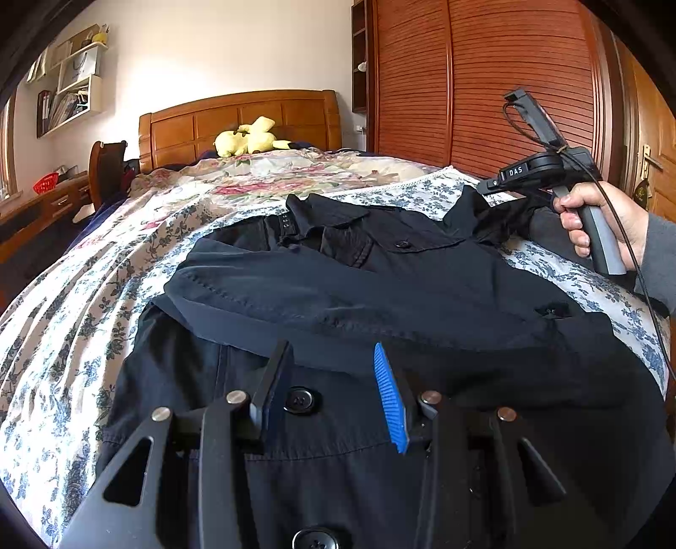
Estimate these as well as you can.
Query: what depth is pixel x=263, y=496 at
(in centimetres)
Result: 9.6 centimetres from the camera.
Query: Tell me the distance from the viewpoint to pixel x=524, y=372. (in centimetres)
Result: Close to 15.5 centimetres.
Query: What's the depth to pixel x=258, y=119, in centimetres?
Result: 138.2 centimetres from the camera.
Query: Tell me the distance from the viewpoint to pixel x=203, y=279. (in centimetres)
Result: Pixel x=203, y=279 sits about 27.2 centimetres away.
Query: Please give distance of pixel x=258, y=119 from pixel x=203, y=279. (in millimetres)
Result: 1555 millimetres
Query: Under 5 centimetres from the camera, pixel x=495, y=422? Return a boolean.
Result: false
